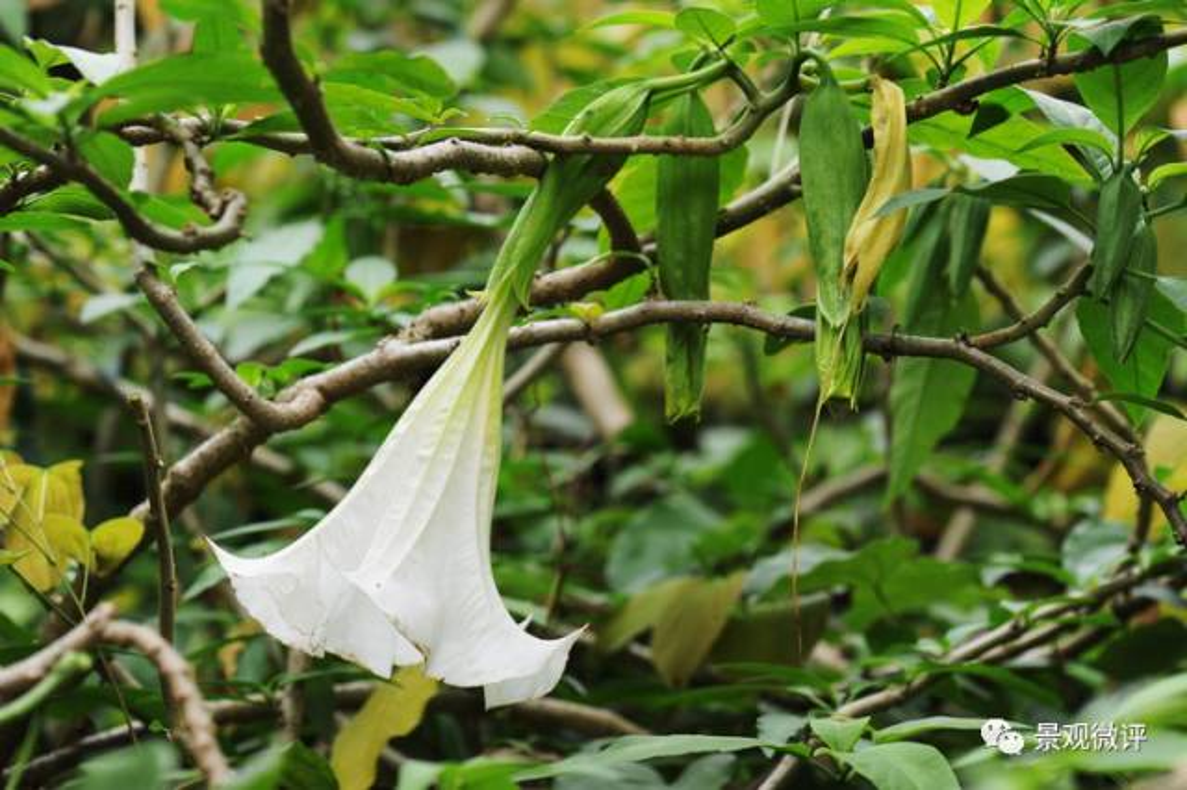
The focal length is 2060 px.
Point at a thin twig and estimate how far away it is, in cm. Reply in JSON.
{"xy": [158, 518], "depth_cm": 101.1}
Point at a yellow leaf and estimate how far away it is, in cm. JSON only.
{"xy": [878, 193], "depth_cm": 97.2}
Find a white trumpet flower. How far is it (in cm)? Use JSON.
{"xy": [434, 496], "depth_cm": 93.9}
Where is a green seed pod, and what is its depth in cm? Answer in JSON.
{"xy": [685, 249], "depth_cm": 102.1}
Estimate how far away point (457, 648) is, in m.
0.908
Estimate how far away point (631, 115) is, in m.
0.978
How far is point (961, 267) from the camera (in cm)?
115.5
